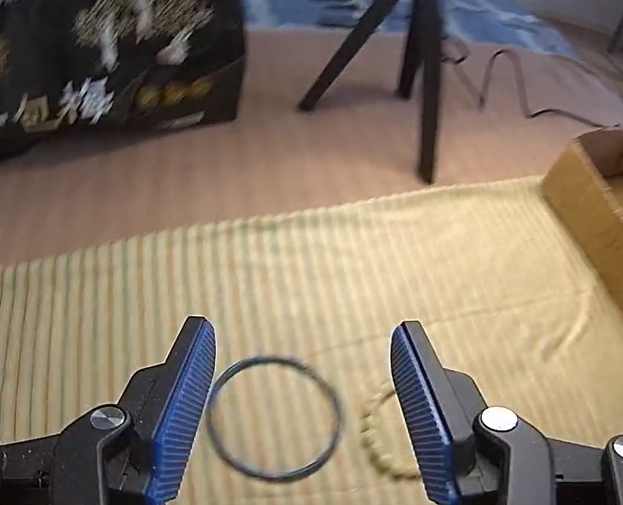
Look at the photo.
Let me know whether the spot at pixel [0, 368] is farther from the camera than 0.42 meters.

No.

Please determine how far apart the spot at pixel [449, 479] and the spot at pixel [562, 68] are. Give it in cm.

Around 67.0 centimeters.

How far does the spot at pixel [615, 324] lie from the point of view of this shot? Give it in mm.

Around 297 millimeters.

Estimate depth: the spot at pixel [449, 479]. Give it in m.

Around 0.071 meters.

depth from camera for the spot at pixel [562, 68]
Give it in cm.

Around 56.0 centimeters.

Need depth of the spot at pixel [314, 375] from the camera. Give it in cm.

Around 24.9 centimeters.

